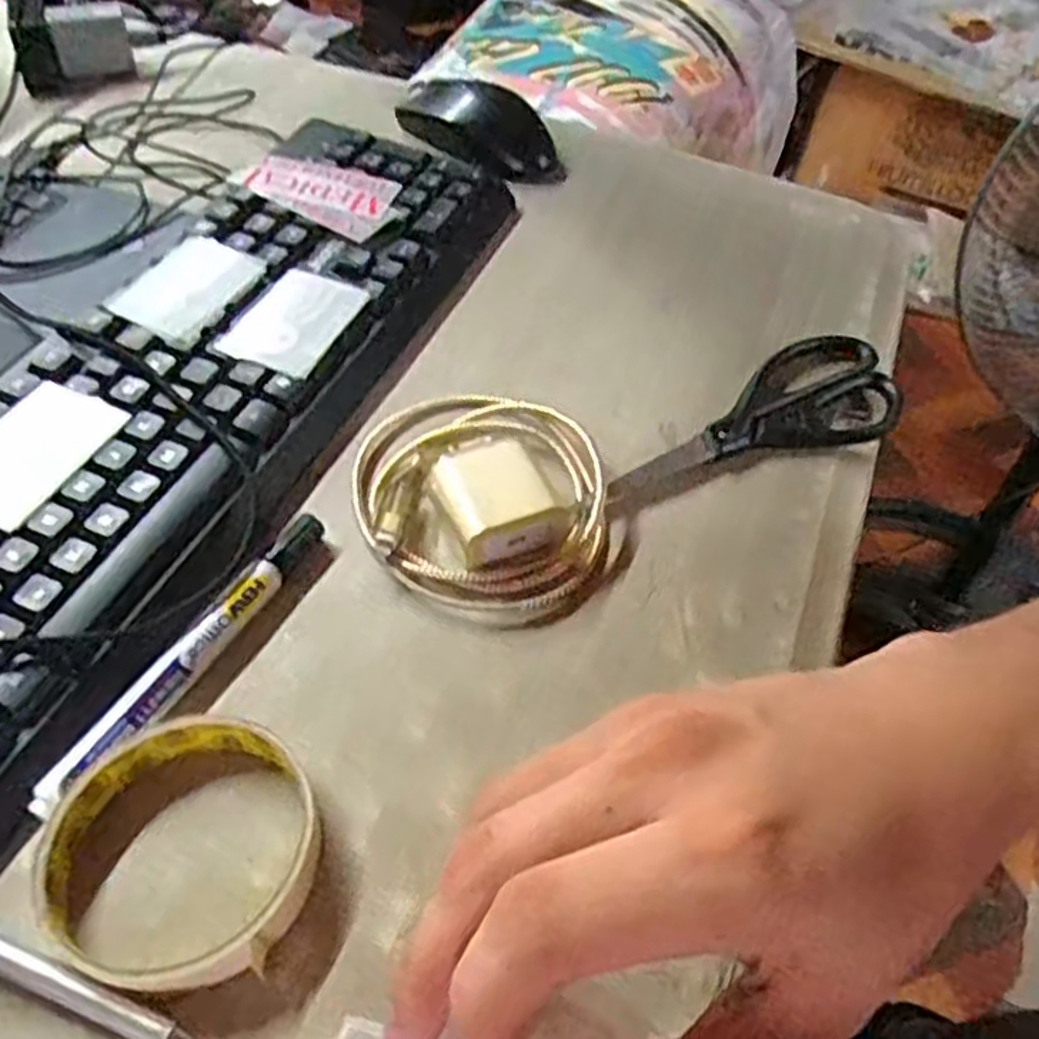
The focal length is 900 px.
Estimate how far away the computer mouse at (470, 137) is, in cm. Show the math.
Edges: (402, 100), (566, 174)
Real span ≈ 11.2 cm
Span in pixels = √((566 − 402)² + (174 − 100)²) = 180 px
Depth = focal length × real span / span in pixels = 900 × 11.2 / 180 = 56.0 cm
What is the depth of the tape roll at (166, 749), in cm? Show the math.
Edges: (35, 855), (321, 855)
Real span ≈ 9.0 cm
Span in pixels = 321 − 35 = 286 px
Depth = focal length × real span / span in pixels = 900 × 9.0 / 286 = 28.3 cm
